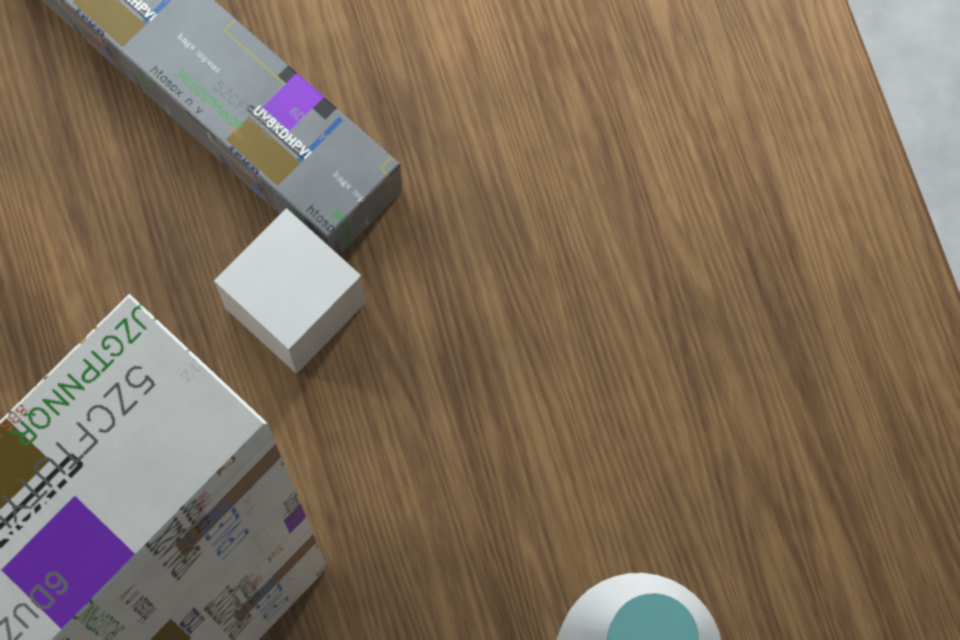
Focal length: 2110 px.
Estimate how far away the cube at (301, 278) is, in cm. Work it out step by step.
Actual span ≈ 5.0 cm
Opposite edges: (252, 332), (329, 248)
Span in pixels = √((329 − 252)² + (332 − 248)²) = 114 px
Distance = focal length × actual span / span in pixels = 2110 × 5.0 / 114 = 92.5 cm
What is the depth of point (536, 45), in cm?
95.5
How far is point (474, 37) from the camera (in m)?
0.956
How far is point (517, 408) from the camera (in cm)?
91.1
